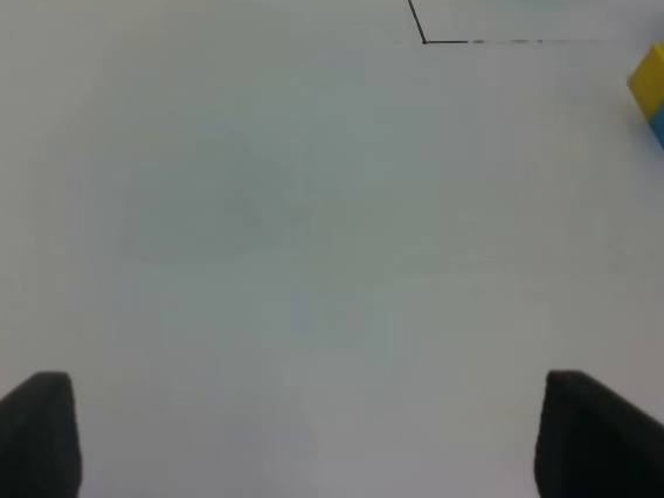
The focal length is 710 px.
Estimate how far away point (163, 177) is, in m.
0.434
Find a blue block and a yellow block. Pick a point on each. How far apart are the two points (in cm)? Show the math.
Blue block: pixel (657, 123), depth ≈ 49.1 cm
Yellow block: pixel (647, 80), depth ≈ 50.5 cm
Difference across the image ≈ 3.2 cm
Depth difference = 50.5 − 49.1 = 1.4 cm
Total distance = √(difference across the image² + depth difference²) = √(3.2² + 1.4²) = 3.5 cm
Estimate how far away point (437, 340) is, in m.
0.380
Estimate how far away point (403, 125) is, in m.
0.473
